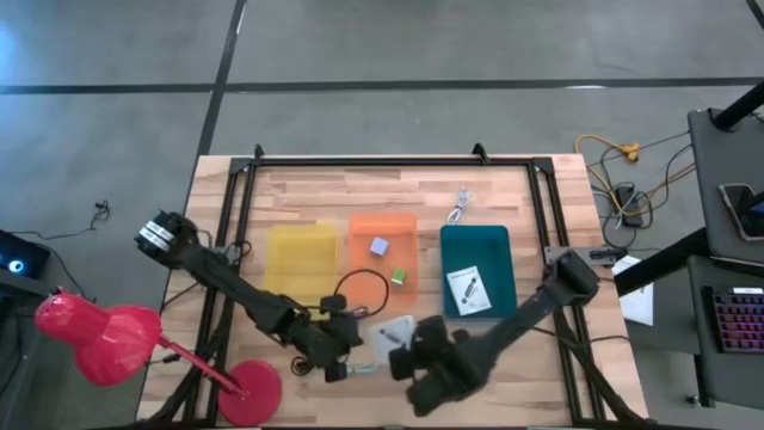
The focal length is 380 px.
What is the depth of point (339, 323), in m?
0.78
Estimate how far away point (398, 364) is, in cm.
75.4
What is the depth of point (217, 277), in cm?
66.6
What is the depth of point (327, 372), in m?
0.78
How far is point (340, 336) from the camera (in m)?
0.76
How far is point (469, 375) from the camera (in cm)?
62.0
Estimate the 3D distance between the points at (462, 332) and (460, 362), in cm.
19.8
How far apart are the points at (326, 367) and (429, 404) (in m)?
0.24
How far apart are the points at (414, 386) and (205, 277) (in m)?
0.41
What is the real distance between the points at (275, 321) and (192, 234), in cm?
21.7
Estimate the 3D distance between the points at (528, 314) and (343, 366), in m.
0.38
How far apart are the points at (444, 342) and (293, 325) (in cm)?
30.1
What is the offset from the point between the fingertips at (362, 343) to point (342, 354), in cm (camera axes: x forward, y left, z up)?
-6.6, 4.0, -0.1
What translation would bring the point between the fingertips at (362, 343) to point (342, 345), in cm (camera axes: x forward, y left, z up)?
-7.3, 3.9, 1.9
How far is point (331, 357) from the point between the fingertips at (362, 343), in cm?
10.2
